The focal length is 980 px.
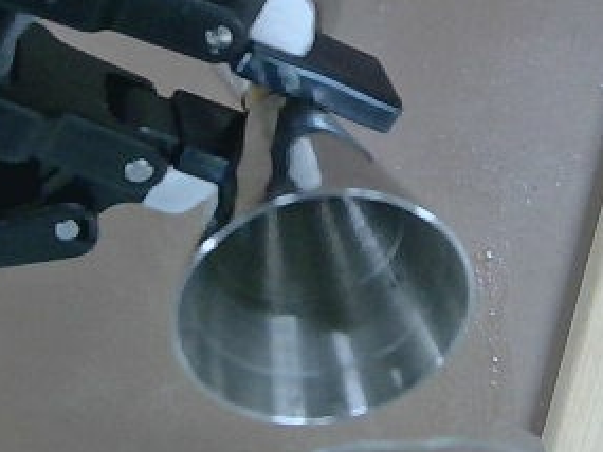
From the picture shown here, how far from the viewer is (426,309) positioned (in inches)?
6.76

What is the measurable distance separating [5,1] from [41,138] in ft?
0.099

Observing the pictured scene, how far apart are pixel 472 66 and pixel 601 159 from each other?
0.072 meters

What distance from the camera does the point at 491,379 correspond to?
1.512 ft

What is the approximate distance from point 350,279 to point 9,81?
2.86 inches

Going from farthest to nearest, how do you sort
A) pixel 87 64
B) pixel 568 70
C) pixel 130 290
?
pixel 130 290 > pixel 568 70 > pixel 87 64

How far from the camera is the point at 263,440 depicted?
0.471m

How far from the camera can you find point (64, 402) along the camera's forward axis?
1.517 ft

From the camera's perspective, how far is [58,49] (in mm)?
199

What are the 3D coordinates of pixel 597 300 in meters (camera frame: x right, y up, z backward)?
(0.130, -0.033, -0.429)

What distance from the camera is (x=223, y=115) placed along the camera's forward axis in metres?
0.218

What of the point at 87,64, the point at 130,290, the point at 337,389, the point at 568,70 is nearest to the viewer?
the point at 337,389

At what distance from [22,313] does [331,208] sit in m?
0.297

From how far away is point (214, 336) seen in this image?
16.8cm

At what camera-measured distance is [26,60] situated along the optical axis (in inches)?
7.44

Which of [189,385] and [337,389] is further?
[189,385]

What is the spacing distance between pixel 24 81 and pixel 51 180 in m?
0.025

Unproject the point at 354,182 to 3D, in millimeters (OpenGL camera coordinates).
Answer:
(8, 7, -152)

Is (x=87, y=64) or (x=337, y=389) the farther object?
(x=87, y=64)

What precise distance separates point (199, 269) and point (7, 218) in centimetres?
5.8

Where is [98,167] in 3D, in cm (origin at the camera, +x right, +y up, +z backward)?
(-4.0, 1.2, -19.4)

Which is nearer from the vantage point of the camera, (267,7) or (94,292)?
(267,7)

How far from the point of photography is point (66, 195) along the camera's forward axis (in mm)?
201
